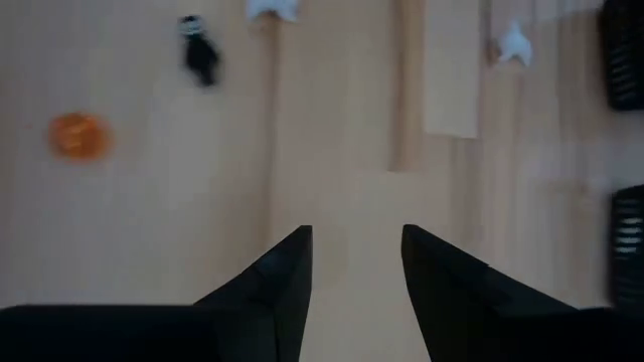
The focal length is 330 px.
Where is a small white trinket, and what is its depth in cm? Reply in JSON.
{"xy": [515, 46], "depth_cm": 22.3}
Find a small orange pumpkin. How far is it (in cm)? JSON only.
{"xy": [78, 135], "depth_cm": 15.2}
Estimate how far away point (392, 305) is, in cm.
19.4
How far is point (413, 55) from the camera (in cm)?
20.8
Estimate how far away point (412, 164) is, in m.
0.20
